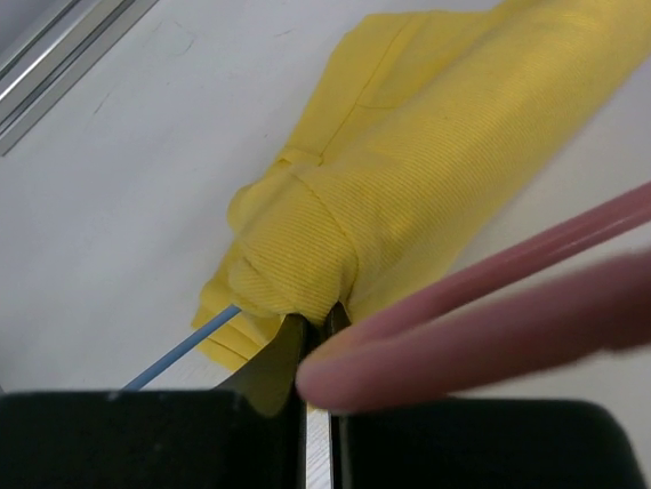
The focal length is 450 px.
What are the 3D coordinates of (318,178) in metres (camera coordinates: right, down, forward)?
(-0.002, -0.020, 0.140)

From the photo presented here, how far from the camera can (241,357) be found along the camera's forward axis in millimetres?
306

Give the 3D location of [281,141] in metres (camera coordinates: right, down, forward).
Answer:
(-0.035, -0.082, 0.356)

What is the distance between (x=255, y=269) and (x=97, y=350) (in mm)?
271

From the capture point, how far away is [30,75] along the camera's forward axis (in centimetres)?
39.2

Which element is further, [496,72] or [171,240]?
[171,240]

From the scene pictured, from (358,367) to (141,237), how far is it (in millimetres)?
310

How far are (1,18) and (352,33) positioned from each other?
1.111ft

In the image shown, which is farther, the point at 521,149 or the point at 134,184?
the point at 134,184

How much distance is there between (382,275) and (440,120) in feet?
0.198

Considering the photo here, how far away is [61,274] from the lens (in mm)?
361

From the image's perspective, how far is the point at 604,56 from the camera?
0.182 m

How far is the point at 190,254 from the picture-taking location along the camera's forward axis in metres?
0.346

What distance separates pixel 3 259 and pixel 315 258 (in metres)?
0.365

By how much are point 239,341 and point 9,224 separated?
0.796 ft

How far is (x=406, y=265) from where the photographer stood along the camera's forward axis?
0.164 meters

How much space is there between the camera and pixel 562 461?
0.031m

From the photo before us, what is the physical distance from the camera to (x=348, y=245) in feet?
0.439

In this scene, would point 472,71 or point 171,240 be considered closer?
point 472,71

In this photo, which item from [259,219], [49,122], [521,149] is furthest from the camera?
[49,122]

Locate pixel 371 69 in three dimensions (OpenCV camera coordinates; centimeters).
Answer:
(3.4, -13.0, 33.5)

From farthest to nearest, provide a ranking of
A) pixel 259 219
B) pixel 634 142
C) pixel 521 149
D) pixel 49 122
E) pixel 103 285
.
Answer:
pixel 49 122 > pixel 103 285 > pixel 634 142 > pixel 521 149 > pixel 259 219

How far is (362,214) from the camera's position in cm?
13.9
